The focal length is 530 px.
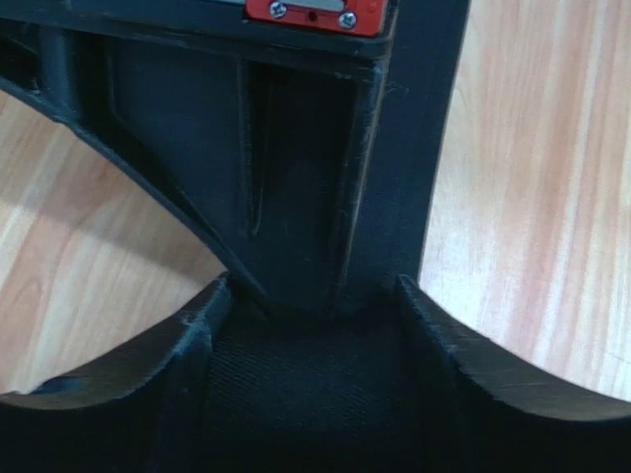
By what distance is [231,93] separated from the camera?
0.339ft

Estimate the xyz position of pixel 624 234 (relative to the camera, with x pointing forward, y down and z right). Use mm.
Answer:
(173, -1, 101)

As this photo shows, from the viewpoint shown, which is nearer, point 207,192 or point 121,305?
point 207,192

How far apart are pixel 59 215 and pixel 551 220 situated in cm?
15.2

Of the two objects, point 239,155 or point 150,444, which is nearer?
point 150,444

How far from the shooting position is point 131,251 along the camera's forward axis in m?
0.154

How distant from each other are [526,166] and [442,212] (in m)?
0.034

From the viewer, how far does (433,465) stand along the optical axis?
98 millimetres

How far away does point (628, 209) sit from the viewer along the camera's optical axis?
6.90 inches

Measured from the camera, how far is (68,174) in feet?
0.518

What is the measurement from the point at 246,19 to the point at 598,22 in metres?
0.169

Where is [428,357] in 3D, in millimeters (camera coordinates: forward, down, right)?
(100, 23, 21)

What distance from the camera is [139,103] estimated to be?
0.109 meters

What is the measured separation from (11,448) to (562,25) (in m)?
0.209

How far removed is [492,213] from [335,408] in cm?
7.9

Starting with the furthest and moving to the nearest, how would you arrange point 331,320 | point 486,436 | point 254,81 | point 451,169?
point 451,169, point 331,320, point 254,81, point 486,436

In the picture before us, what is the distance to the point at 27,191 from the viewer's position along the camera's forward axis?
6.12 inches

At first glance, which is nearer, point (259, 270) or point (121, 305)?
point (259, 270)

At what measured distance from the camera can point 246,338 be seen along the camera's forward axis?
0.145 m

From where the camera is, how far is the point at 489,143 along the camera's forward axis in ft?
0.576

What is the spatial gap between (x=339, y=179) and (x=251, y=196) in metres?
0.020

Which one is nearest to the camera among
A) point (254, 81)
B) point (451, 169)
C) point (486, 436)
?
point (486, 436)

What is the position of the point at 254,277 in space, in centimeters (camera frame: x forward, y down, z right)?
(13.2, 1.0, -1.5)
